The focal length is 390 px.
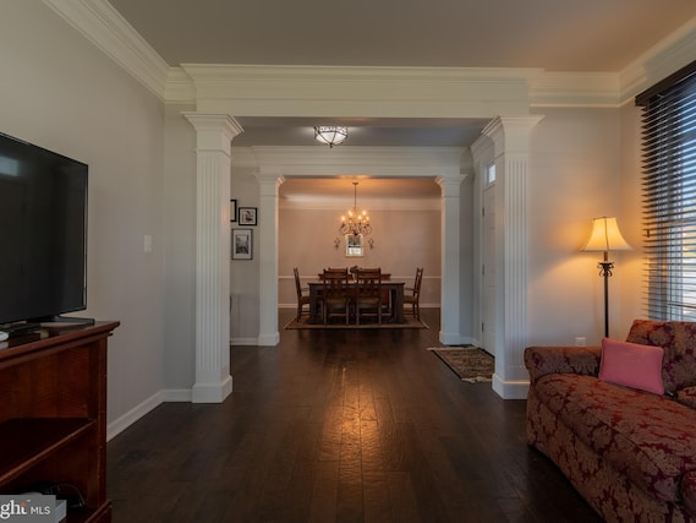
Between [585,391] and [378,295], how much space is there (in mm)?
4774

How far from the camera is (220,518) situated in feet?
5.81

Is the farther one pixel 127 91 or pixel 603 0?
pixel 127 91

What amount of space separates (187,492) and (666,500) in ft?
6.64

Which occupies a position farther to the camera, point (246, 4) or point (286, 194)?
point (286, 194)

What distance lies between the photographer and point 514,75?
10.5ft

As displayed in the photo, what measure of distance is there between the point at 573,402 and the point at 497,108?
238 centimetres

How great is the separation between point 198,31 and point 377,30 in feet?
3.98

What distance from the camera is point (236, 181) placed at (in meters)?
5.53

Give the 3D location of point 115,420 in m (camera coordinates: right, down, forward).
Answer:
(-1.53, 1.05, 2.66)

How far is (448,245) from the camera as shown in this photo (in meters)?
5.48

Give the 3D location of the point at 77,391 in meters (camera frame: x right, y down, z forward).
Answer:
(-1.11, 0.53, 1.66)

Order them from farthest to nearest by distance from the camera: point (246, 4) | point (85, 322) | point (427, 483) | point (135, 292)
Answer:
1. point (135, 292)
2. point (246, 4)
3. point (427, 483)
4. point (85, 322)

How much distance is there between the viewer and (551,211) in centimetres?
329

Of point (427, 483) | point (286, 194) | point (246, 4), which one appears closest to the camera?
point (427, 483)

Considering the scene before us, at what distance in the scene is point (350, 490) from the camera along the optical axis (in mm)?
1965

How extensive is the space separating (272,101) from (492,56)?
177 centimetres

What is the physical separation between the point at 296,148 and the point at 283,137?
17.3 inches

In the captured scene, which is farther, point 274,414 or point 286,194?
point 286,194

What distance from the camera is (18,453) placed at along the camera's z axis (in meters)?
1.37

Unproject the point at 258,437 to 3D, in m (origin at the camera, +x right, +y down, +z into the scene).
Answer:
(-0.58, 1.14, 2.58)

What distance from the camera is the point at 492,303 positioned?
15.1 feet

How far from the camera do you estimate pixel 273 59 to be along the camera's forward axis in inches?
121
